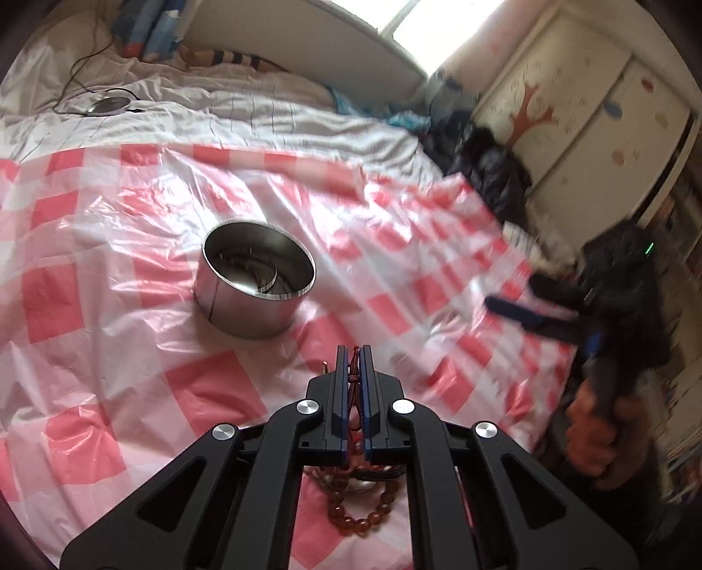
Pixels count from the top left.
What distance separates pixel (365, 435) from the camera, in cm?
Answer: 6.9 cm
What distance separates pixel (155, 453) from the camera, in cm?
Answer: 10.8 cm
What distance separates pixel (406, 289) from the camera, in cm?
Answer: 36.0 cm
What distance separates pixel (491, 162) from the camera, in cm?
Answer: 86.3 cm
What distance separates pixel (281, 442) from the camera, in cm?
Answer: 6.1 cm
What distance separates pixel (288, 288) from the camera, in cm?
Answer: 24.7 cm
